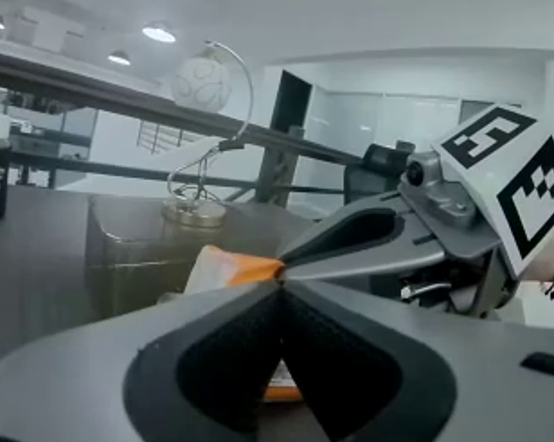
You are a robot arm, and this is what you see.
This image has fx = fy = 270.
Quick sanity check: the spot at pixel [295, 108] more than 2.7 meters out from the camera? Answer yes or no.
Yes.

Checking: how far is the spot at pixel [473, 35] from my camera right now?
1.58 meters.

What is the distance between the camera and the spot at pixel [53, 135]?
4.64 meters.

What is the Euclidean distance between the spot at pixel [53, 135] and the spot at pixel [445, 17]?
6.98 meters.

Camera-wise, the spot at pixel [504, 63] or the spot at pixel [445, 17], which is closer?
The spot at pixel [445, 17].

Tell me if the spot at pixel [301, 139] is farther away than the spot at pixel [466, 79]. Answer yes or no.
No.

